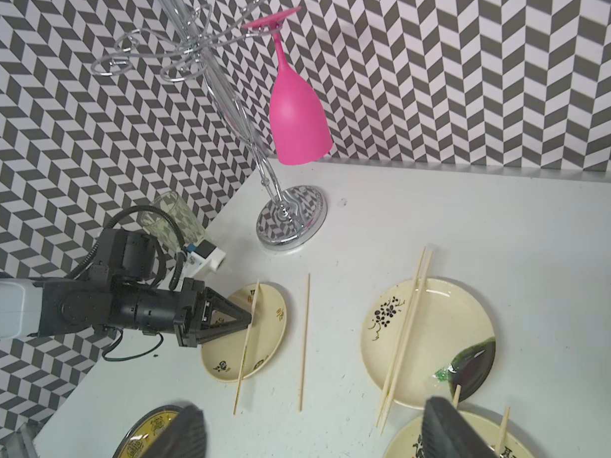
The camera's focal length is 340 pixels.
* **depth at pixel 363,6:** 47 centimeters.
* **pixel 4,34 camera distance:** 50 centimeters.
* **closer one (pixel 191,396, pixel 119,199):** Pixel 191,396.
* **farther from camera (pixel 236,366 vs pixel 442,337):** Pixel 236,366.
* **pixel 574,449 z distance from camera:** 31 centimeters.
* **estimated 3D distance, pixel 442,337 to pixel 119,199:** 64 centimeters.
